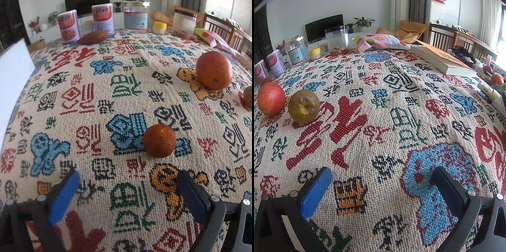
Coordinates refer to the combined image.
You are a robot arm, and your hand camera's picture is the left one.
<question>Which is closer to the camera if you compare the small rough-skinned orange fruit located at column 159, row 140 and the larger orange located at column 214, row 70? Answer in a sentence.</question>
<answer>In this photo, of the small rough-skinned orange fruit located at column 159, row 140 and the larger orange located at column 214, row 70, the one closer to the camera is the small rough-skinned orange fruit.</answer>
